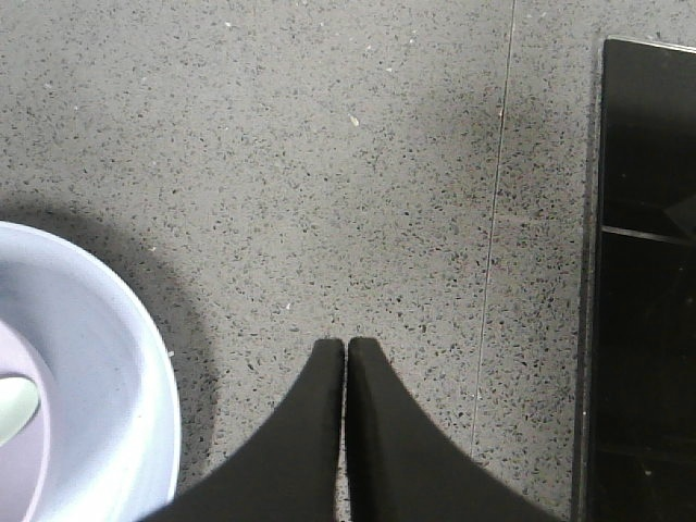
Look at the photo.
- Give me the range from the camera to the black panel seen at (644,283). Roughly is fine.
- Roughly 31 cm from the viewpoint.
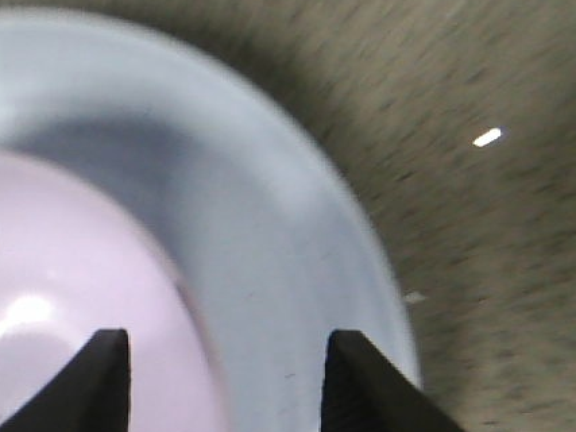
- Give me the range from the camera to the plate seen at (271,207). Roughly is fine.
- Roughly 19 cm from the viewpoint.
